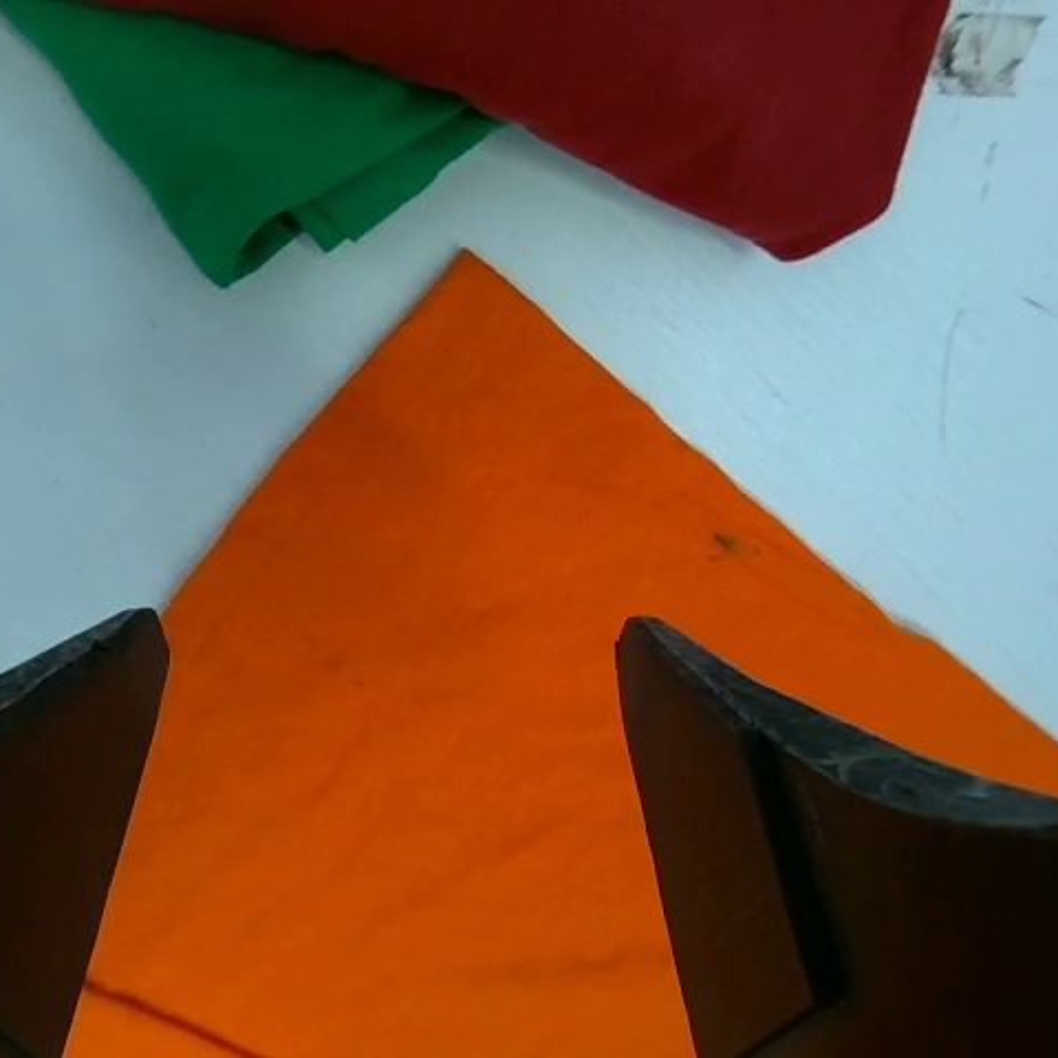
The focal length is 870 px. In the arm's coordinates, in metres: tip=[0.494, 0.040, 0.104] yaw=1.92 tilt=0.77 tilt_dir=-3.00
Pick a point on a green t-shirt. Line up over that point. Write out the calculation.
Green t-shirt: at (261, 142)
Spot straight below the gripper: (341, 557)
Error right in the image ≈ -0.019 m
Error up in the image ≈ 0.094 m
Image right, in the arm's axes = (cos(yaw), sin(yaw)) = (cos(1.92), sin(1.92)) = (-0.342, 0.940)
Image up, in the arm's axes = (-sin(yaw), cos(yaw)) = (-0.940, -0.342)
Move = error right × image right + error up × image up = -0.019 × (-0.342, 0.940) + 0.094 × (-0.940, -0.342) = (-0.082, -0.050) m
Goal = tip + move = (0.494, 0.040) + (-0.082, -0.050) = (0.412, -0.010) m
Length of the move = √((-0.082)² + (-0.050)²) = 0.096 m
Already lined up (within 0.02 m)? 0.096 ≥ 0.02, so no
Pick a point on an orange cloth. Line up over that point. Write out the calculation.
Orange cloth: at (386, 858)
Spot straight below the gripper: (341, 557)
Error right in the image ≈ 0.012 m
Error up in the image ≈ -0.090 m
Image right, in the arm's axes = (cos(yaw), sin(yaw)) = (cos(1.92), sin(1.92)) = (-0.342, 0.940)
Image up, in the arm's axes = (-sin(yaw), cos(yaw)) = (-0.940, -0.342)
Move = error right × image right + error up × image up = 0.012 × (-0.342, 0.940) + (-0.090) × (-0.940, -0.342) = (0.080, 0.042) m
Goal = tip + move = (0.494, 0.040) + (0.080, 0.042) = (0.574, 0.082) m
Length of the move = √(0.080² + 0.042²) = 0.090 m
Already lined up (within 0.02 m)? 0.090 ≥ 0.02, so no
